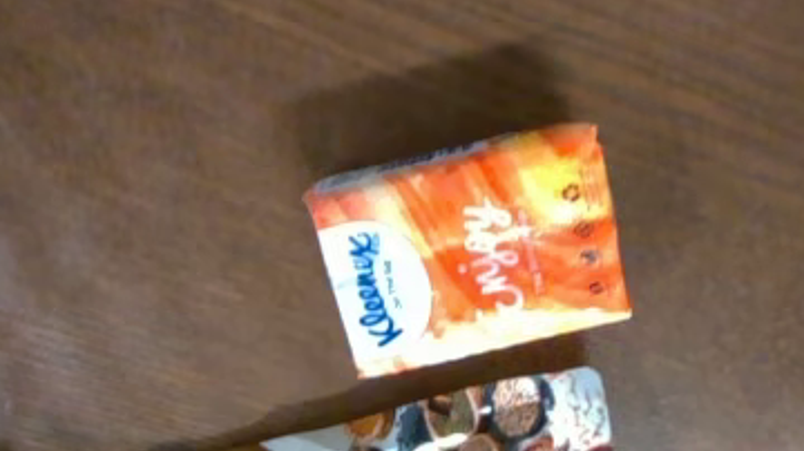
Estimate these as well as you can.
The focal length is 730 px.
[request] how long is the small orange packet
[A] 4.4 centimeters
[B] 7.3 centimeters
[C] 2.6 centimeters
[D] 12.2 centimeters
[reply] [B]
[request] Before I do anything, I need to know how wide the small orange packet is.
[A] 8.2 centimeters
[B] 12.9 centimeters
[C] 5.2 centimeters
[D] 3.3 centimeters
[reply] [C]
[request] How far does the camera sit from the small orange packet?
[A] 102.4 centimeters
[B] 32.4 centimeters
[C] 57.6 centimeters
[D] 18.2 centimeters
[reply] [D]
